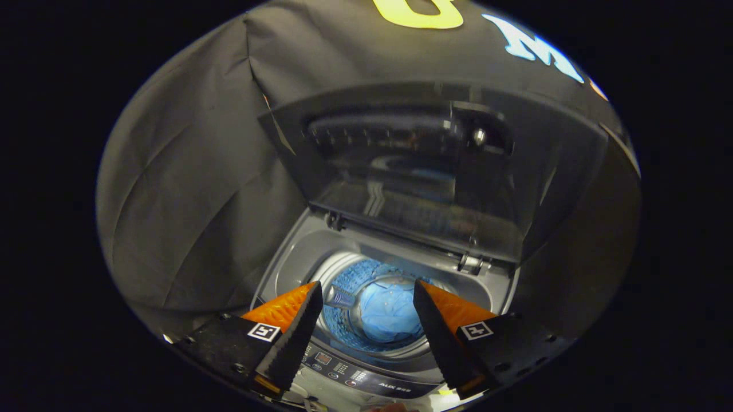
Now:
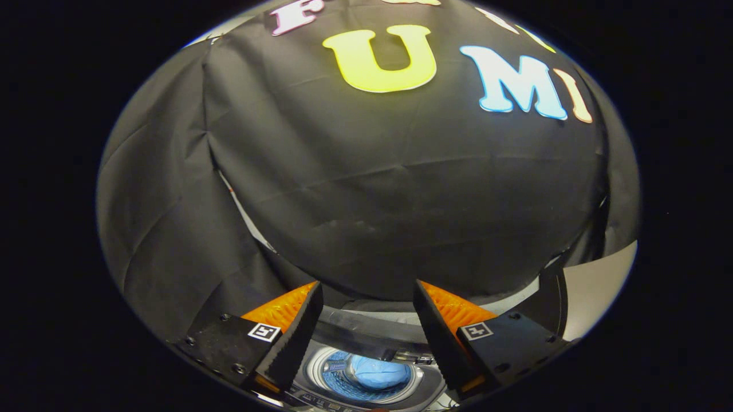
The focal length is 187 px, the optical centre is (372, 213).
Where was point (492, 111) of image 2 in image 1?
[517, 56]
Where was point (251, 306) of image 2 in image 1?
[264, 221]
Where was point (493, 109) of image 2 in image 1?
[518, 54]
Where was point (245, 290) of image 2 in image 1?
[260, 200]
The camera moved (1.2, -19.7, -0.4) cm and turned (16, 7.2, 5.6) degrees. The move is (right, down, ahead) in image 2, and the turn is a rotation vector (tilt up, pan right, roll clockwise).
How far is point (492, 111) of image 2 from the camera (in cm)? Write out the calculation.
Same point in image 1: (517, 56)
Lens distortion: too large to triangulate
Depth ≈ 41.0 cm
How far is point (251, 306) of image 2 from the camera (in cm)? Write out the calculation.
Same point in image 1: (264, 221)
Lens distortion: too large to triangulate
Depth ≈ 57.8 cm
